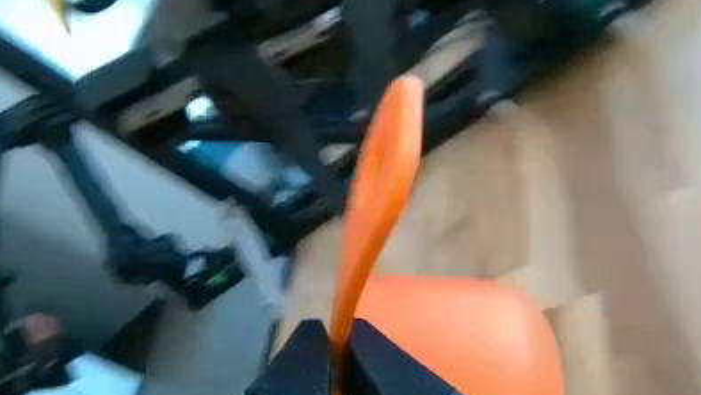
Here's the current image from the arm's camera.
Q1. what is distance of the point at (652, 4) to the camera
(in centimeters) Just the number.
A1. 45.4

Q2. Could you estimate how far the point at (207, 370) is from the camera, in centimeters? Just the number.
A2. 277.5

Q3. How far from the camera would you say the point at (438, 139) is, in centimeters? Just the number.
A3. 57.3

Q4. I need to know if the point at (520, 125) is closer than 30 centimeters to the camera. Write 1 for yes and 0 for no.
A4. 0

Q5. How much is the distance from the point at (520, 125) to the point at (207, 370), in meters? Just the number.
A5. 2.603

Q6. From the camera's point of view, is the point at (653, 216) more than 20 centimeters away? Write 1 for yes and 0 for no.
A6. 1

